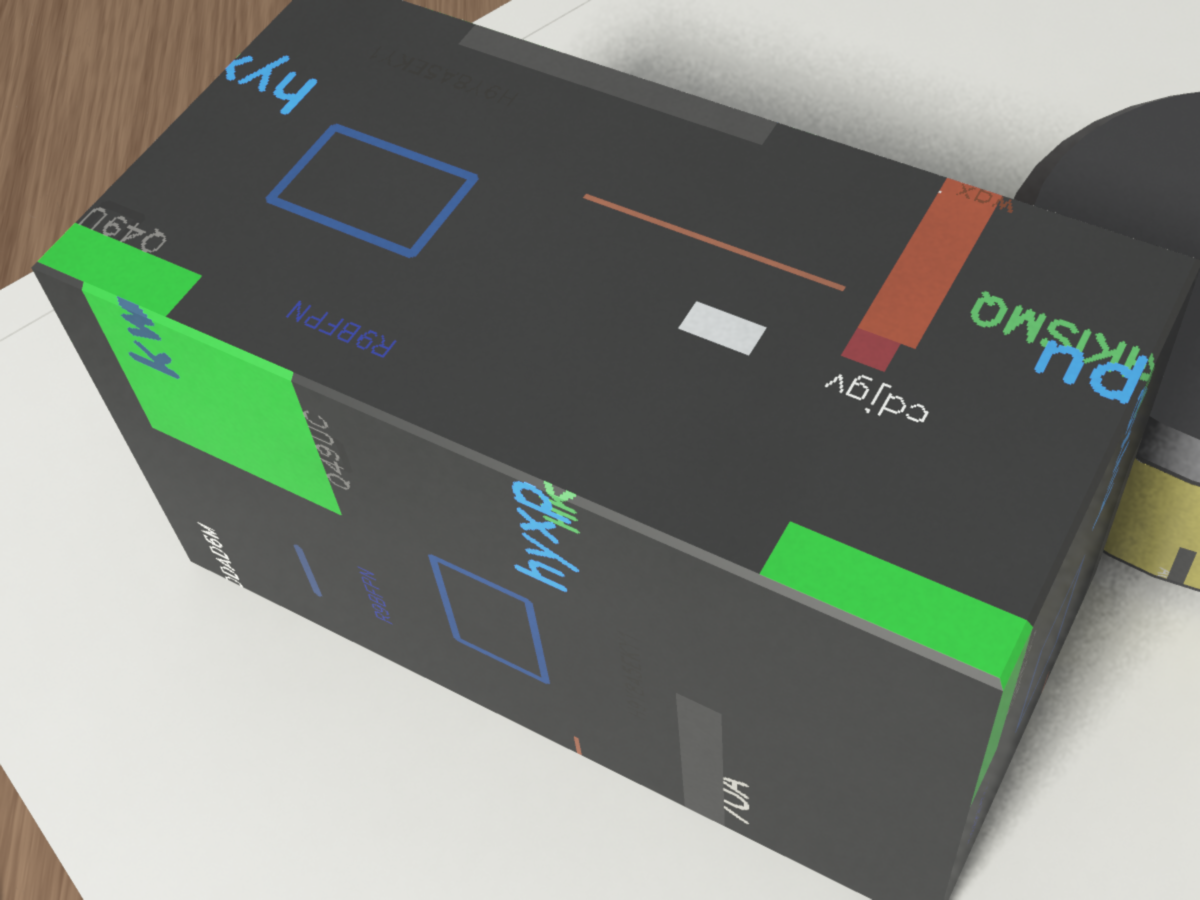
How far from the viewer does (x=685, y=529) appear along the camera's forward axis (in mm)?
177

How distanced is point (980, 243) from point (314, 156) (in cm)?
8.9

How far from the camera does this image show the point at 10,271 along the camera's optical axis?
0.979 meters

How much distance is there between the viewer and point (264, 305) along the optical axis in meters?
0.201

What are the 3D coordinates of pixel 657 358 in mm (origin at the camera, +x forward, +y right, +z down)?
(191, 7, -11)

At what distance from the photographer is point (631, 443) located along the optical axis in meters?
0.185

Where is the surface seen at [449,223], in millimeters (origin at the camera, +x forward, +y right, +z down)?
(207, -19, -29)

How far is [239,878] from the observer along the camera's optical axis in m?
0.237

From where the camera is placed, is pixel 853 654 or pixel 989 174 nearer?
pixel 853 654

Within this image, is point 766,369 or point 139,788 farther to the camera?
point 139,788

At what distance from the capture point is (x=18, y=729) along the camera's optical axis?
254mm

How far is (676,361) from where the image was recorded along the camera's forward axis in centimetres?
19.1

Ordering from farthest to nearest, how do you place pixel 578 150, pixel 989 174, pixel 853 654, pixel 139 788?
pixel 989 174 → pixel 139 788 → pixel 578 150 → pixel 853 654

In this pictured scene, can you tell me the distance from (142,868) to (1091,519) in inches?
5.76

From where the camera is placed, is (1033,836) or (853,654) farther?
(1033,836)

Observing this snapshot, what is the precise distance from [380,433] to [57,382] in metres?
0.126

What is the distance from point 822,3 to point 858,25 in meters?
0.010

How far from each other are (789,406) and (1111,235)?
48mm

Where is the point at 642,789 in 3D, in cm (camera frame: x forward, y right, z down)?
(24.0, 0.6, 5.1)

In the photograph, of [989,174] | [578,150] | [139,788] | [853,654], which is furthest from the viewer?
[989,174]

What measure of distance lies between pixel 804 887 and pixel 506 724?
0.170 ft

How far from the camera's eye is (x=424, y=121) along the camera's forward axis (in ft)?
0.717

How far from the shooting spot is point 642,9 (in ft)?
1.127
